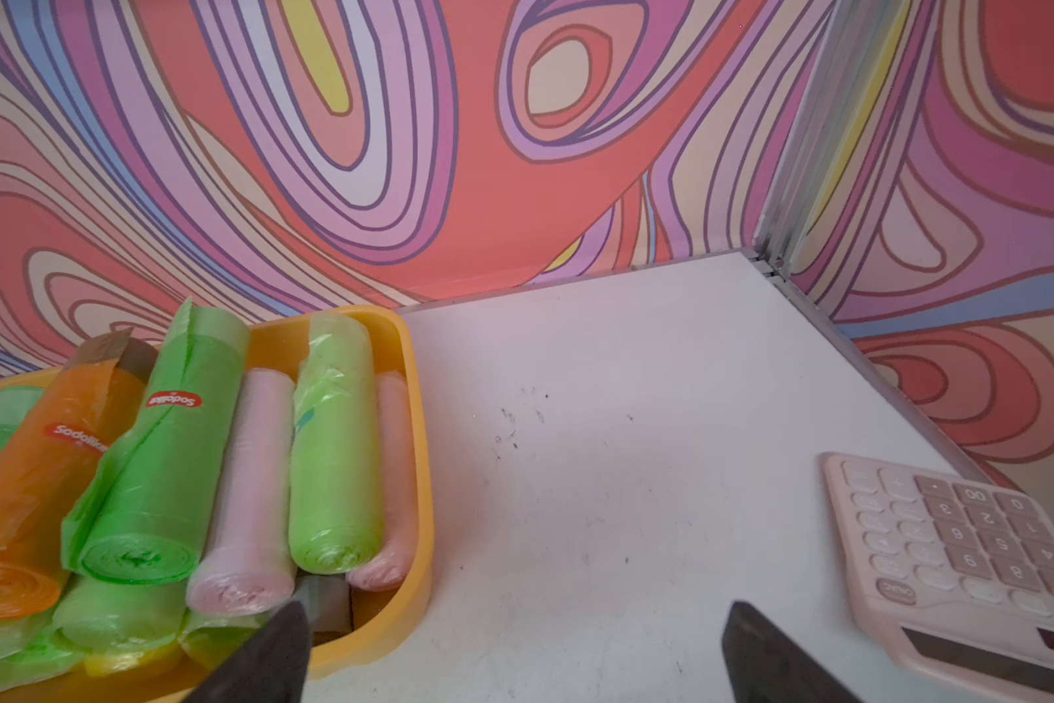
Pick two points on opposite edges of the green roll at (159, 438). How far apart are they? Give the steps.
Actual span ≈ 14.6 cm
Edges: (120, 582), (196, 307)
Span in the image = √((196 - 120)² + (582 - 307)²) = 285 px
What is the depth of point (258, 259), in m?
0.452
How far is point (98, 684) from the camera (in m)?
0.261
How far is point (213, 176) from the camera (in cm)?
39.9
